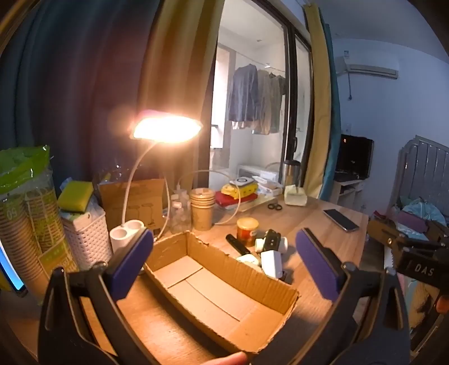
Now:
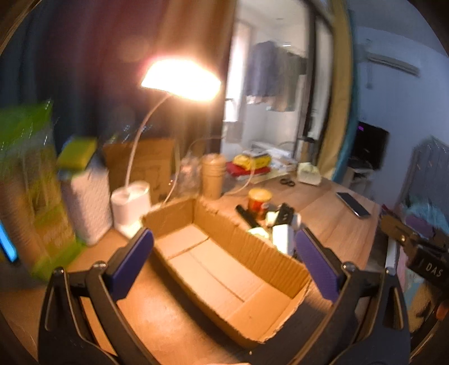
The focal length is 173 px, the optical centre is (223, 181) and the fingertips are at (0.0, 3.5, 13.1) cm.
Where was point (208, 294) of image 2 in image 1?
[206, 317]
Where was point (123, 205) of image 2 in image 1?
[122, 241]
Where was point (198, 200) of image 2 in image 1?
[190, 233]
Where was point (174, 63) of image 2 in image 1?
[159, 120]
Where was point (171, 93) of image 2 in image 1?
[158, 141]
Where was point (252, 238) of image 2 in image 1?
[242, 265]
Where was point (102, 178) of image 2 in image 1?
[101, 216]
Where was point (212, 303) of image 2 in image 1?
[210, 324]
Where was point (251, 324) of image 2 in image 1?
[248, 340]
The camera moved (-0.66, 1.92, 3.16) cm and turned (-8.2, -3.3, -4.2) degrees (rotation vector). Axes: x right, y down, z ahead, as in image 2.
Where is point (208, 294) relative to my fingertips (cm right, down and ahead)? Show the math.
Same point in image 1: (206, 317)
Lens distortion: too large to triangulate
Depth: about 21.3 cm
Right of the camera: about -2.2 cm
Down from the camera: about 16.7 cm
From the fingertips = (right, down, depth) - fingertips = (-2.2, 16.7, 21.3) - (0.0, 3.5, 13.1) = (-2.2, 13.2, 8.2) cm
Between the fingers? no
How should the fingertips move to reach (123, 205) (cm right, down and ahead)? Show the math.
Same point in image 1: (122, 241)
Lens distortion: too large to triangulate
Depth: about 28.6 cm
Right of the camera: about -19.0 cm
Down from the camera: about 4.6 cm
From the fingertips = (right, down, depth) - fingertips = (-19.0, 4.6, 28.6) - (0.0, 3.5, 13.1) = (-19.0, 1.1, 15.5) cm
Between the fingers? no
